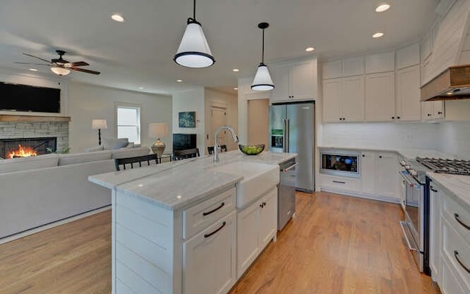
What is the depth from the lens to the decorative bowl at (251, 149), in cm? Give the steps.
Edge pixels: (238, 147), (265, 147)
Real size across the line of sight ~ 37.0 cm
Size in the image = 265 - 238 = 27 px
Focal length ~ 220 px
Depth = focal length * real size / size in the image = 220 * 37.0 / 27 = 301.5 cm
